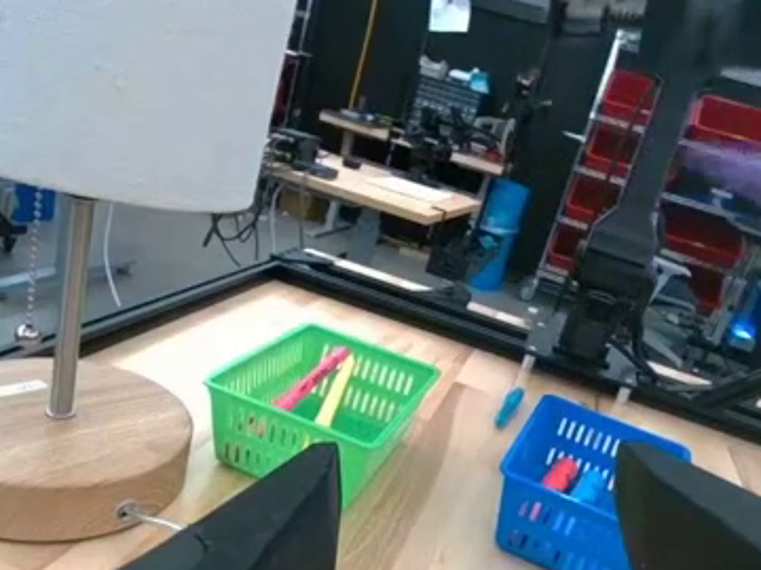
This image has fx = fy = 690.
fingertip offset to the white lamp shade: 0.142 meters to the left, 0.067 meters up, 0.185 meters forward.
